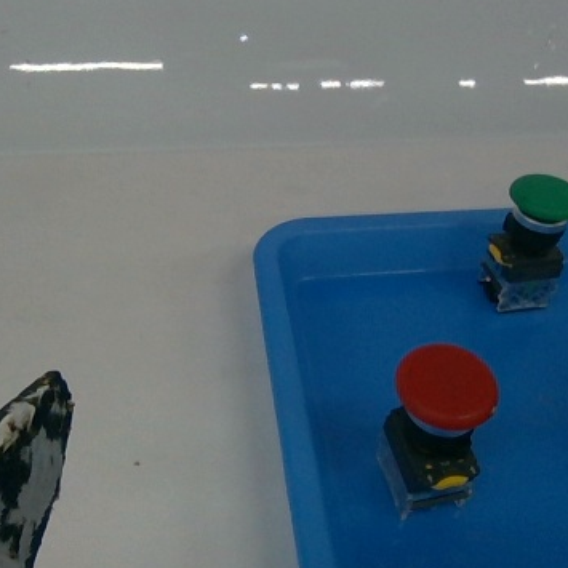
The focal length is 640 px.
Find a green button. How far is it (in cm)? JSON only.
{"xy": [544, 197], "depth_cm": 33.9}
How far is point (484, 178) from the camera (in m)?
0.50
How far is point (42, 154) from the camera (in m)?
0.49
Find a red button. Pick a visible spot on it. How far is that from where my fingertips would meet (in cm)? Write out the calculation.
Where the fingertips would meet: pixel (341, 393), depth: about 10.0 cm
Red button: pixel (448, 389), depth: about 23.8 cm
Forward = object depth - fingertip depth = 23.8 - 10.0 = 13.8 cm
Right of the fingertips: about 5.2 cm
Down from the fingertips: about 3.0 cm
Distance = sqrt(forward^2 + right^2 + down^2) = sqrt(13.8^2 + 5.2^2 + 3.0^2) = 15.0 cm
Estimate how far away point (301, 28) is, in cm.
49.9
